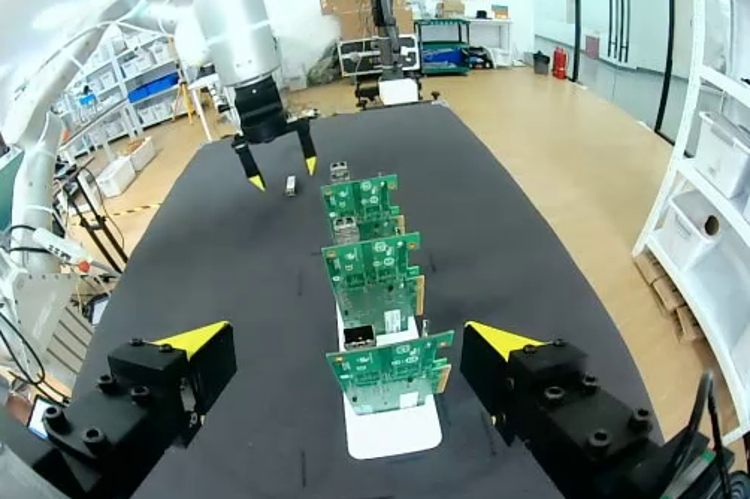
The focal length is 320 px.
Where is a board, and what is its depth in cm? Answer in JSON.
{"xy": [360, 200], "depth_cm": 27.2}
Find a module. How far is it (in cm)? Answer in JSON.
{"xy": [387, 377], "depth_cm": 16.8}
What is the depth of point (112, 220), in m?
2.074
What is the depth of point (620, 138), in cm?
194.3
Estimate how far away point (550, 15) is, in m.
3.154
